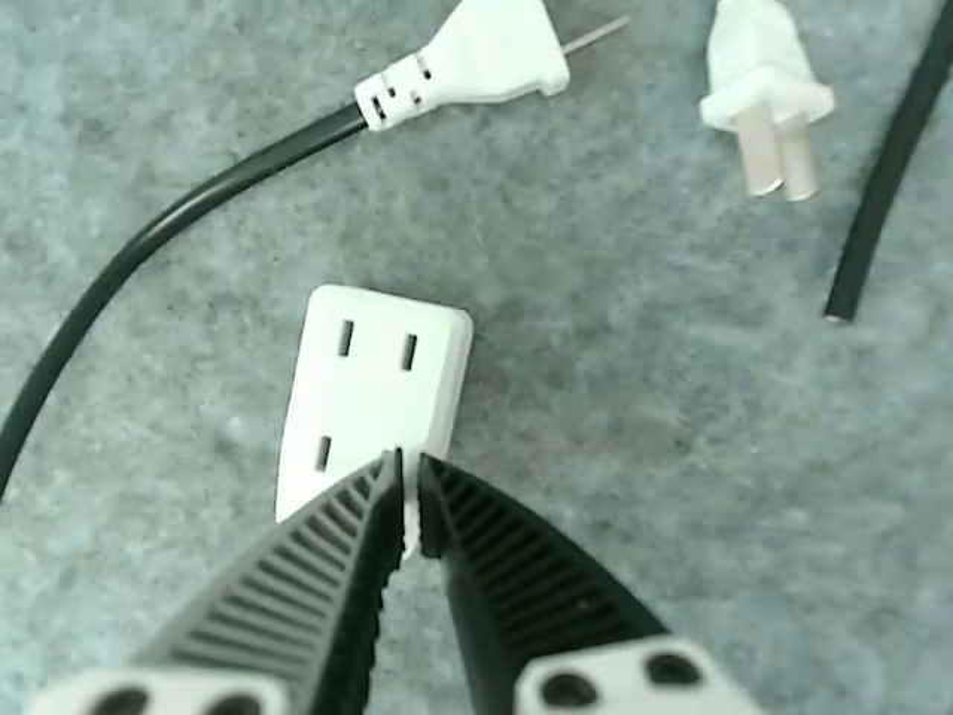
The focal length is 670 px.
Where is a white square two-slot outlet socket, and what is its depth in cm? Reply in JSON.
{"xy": [381, 358], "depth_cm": 12.2}
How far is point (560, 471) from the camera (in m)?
0.141
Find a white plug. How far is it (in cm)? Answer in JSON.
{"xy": [766, 97], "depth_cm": 11.8}
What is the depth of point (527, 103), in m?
0.136
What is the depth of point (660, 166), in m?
0.135
